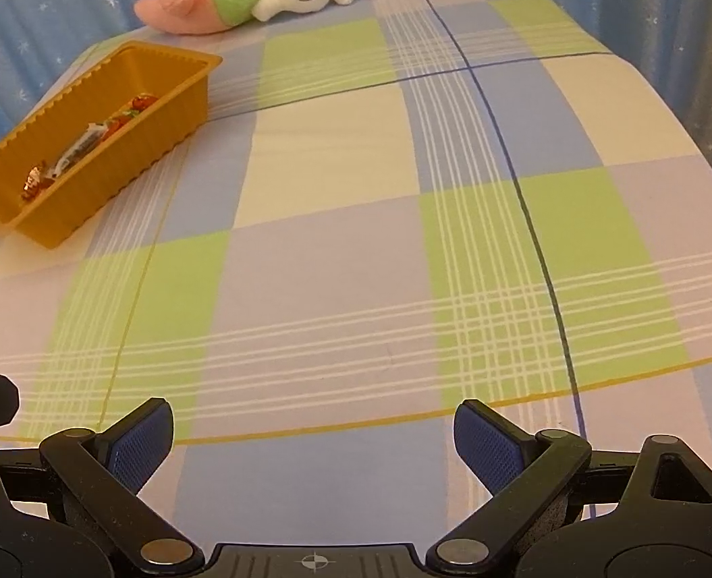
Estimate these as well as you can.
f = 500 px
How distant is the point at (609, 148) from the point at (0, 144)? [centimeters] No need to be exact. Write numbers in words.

sixty-three centimetres

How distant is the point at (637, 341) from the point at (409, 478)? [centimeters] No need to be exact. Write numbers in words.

fifteen centimetres

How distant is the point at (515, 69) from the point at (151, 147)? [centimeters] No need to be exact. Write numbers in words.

thirty-six centimetres

